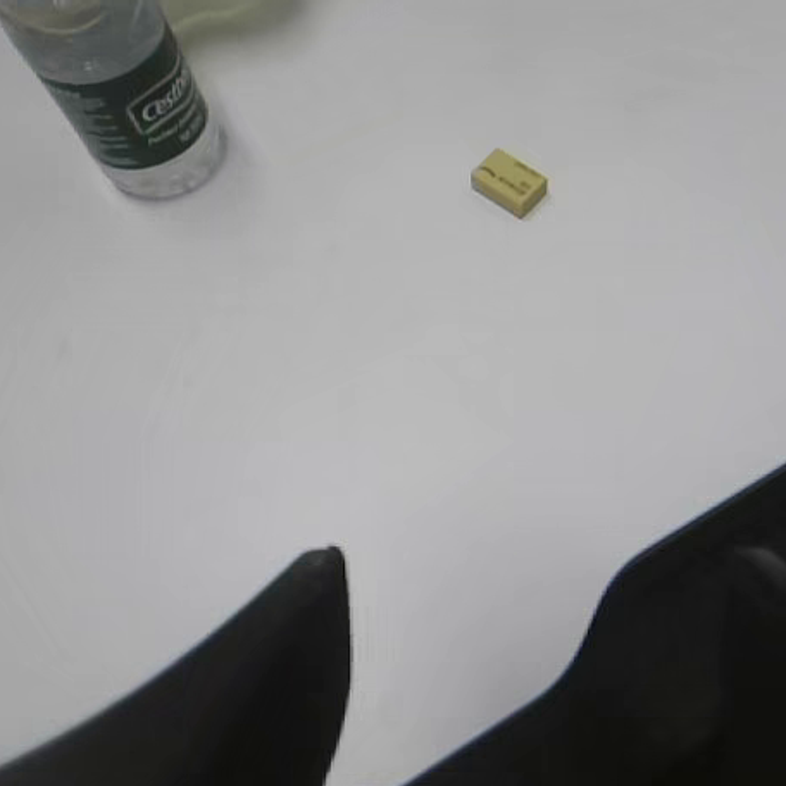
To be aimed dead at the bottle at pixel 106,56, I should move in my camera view up.
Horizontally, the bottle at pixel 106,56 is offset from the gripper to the left.
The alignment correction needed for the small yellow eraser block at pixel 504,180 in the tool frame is 0.9 cm left and 2.2 cm up.
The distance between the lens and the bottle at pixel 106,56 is 34.0 cm.
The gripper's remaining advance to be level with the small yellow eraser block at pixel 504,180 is 31.0 cm.
